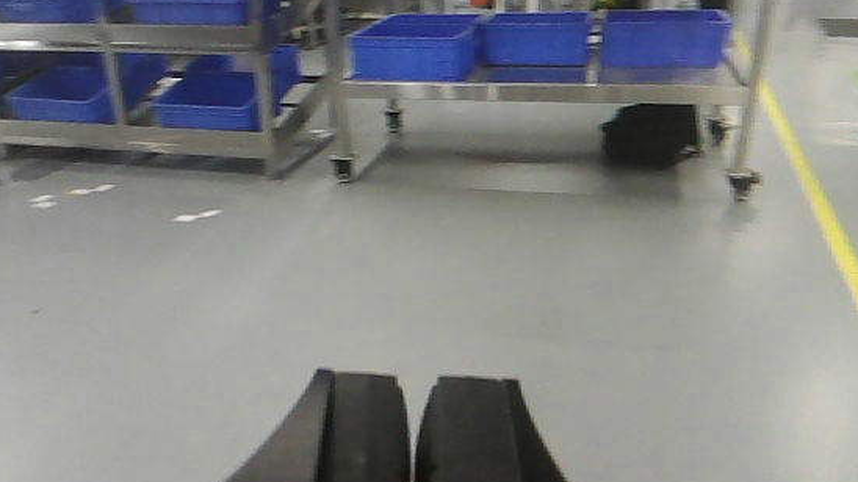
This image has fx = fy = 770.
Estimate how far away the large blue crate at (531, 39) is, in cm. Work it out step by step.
Actual size ≈ 38.9 cm
Edge pixels: (483, 39), (587, 39)
Size in pixels = 587 - 483 = 104 px
Depth = focal length * actual size / size in pixels = 770 * 38.9 / 104 = 288.0 cm
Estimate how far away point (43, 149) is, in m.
3.410
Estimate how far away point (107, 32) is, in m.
2.971
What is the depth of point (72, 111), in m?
3.205
